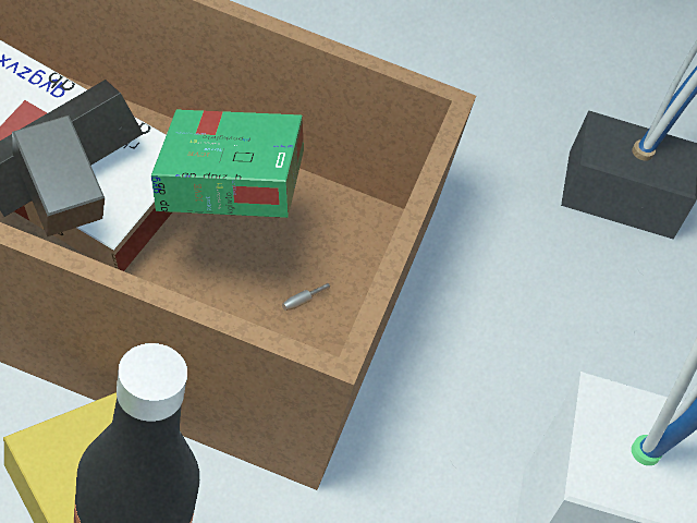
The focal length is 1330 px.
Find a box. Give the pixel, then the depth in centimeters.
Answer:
[229,163], 82.3 centimeters

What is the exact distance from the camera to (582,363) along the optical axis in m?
0.932

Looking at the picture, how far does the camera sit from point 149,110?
3.281 feet

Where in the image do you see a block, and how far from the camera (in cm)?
(58, 175), 80.1 cm

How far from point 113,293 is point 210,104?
26.3 centimetres

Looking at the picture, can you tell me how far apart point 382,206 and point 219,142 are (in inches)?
7.13

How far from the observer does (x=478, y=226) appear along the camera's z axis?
99.4cm

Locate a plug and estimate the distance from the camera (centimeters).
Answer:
(303, 298), 90.8 centimeters

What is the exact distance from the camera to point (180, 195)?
2.704 ft

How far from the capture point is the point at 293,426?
78.7 cm

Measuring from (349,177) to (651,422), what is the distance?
1.052 ft

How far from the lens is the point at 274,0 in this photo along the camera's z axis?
1109 mm

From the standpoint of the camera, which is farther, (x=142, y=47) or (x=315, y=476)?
(x=142, y=47)

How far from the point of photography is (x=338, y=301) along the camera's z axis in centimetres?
92.1

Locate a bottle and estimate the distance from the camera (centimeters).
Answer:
[141,448], 60.8 centimeters

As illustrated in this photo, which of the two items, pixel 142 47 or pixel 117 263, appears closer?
pixel 117 263

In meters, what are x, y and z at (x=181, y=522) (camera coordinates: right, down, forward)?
(-0.082, 0.128, 0.655)

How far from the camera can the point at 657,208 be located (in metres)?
1.001

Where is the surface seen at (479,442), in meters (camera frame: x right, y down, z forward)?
(0.086, 0.119, 0.874)

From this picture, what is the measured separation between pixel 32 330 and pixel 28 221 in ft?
0.429
